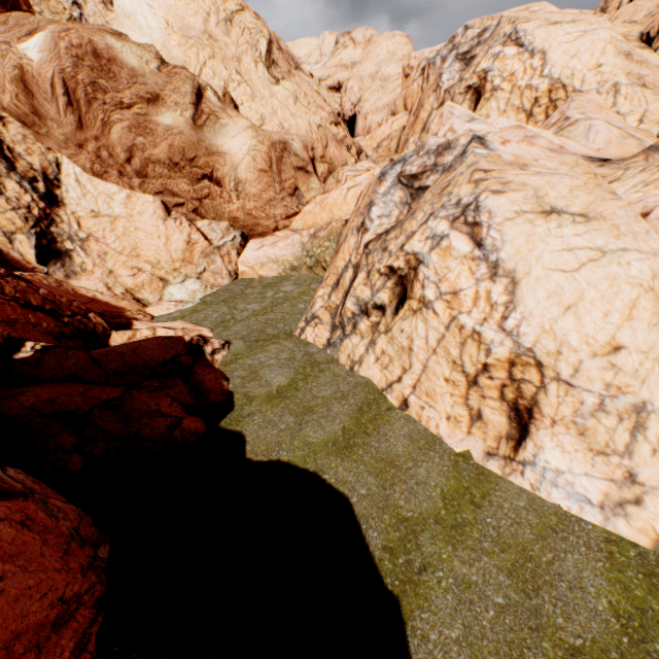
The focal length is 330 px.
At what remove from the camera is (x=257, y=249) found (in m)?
22.7

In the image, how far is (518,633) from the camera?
5270 millimetres

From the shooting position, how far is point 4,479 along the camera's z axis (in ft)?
19.4

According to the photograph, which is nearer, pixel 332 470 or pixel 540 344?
pixel 540 344

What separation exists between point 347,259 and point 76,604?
11.1m

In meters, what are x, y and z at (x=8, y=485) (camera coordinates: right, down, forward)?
(-5.66, 2.75, 5.81)

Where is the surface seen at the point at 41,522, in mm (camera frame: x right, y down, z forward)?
(-4742, 3181, 5430)

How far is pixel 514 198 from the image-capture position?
322 inches

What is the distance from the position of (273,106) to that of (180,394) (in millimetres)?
24461

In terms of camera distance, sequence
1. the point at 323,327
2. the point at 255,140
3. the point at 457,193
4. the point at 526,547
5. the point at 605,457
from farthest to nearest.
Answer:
1. the point at 255,140
2. the point at 323,327
3. the point at 457,193
4. the point at 605,457
5. the point at 526,547

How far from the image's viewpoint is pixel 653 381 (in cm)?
679

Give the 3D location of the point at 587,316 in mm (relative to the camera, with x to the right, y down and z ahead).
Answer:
(5599, -279, 7152)

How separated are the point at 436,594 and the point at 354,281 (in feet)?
27.9

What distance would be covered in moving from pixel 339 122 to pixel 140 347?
29.9 m

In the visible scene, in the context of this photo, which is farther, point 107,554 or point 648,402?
point 648,402

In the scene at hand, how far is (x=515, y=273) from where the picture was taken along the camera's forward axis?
25.0 feet

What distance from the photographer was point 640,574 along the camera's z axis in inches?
231

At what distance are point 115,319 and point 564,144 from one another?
24925mm

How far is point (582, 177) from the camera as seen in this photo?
8.55 m

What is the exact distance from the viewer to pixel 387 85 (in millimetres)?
53844

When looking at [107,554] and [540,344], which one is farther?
[540,344]

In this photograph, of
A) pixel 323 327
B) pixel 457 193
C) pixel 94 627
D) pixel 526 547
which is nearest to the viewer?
pixel 94 627

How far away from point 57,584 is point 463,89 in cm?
3572
